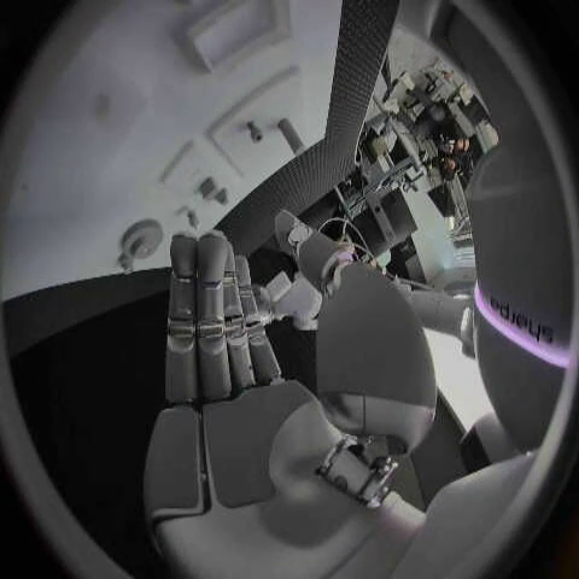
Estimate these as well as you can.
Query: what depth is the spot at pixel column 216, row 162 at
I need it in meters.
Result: 0.167 meters
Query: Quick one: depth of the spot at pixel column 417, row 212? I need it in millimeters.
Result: 2493 millimeters
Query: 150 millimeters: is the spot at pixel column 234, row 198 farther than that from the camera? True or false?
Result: true
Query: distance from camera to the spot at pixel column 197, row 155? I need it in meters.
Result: 0.139 meters
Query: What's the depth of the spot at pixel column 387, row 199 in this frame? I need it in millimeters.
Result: 1061 millimeters
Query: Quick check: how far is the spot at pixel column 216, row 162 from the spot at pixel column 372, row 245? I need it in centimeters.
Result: 125.7 centimeters
